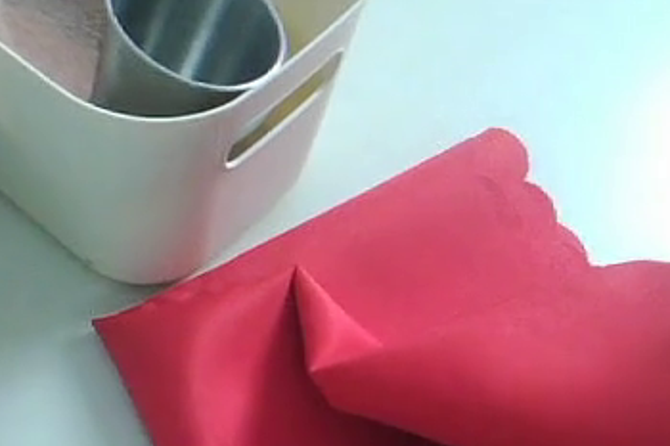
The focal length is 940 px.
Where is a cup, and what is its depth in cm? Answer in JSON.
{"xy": [192, 37], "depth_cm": 40.5}
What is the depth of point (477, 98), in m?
0.579
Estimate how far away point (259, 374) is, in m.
0.460
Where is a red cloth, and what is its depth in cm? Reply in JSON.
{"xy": [410, 401], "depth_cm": 40.9}
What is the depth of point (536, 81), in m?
0.591
